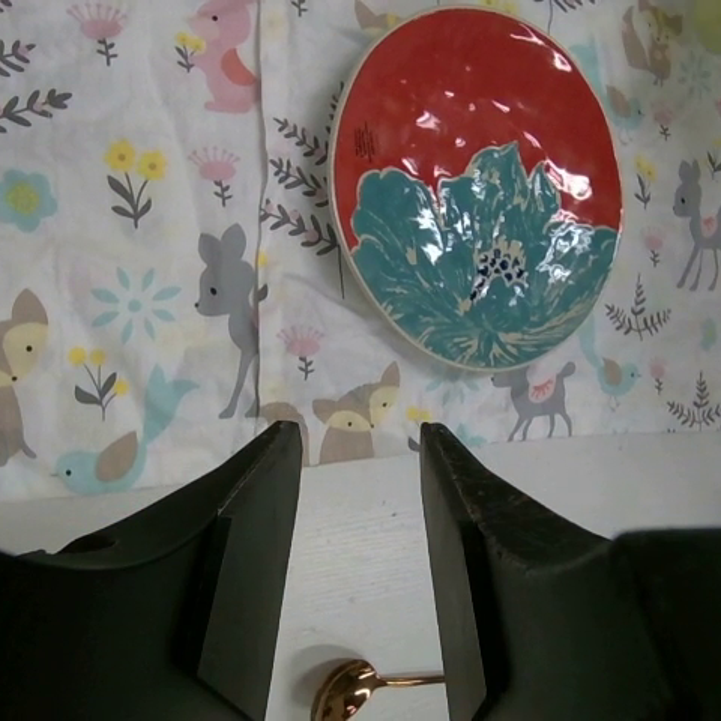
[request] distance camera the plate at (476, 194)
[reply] 365mm
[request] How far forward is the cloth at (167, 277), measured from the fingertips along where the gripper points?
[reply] 140mm
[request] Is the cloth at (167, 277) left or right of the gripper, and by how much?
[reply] left: 100mm
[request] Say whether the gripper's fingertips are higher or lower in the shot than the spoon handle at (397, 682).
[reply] higher
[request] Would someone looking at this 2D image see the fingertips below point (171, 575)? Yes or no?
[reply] no
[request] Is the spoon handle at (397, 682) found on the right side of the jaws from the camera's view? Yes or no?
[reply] yes
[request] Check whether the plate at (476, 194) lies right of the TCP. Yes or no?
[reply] yes
